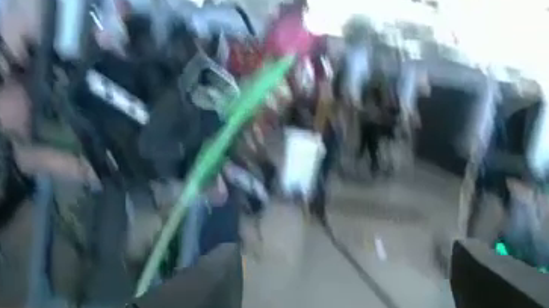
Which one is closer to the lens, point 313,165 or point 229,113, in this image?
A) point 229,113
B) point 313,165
A
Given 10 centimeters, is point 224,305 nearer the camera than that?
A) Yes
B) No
A
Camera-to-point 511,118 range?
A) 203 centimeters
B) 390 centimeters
B
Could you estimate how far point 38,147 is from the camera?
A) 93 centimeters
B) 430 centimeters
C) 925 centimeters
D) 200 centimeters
D
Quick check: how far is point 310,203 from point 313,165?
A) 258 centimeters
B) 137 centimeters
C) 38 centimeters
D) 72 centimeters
C
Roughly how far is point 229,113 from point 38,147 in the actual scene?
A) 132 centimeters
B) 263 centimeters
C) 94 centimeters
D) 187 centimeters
D
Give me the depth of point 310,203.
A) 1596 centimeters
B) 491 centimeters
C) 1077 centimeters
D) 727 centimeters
B
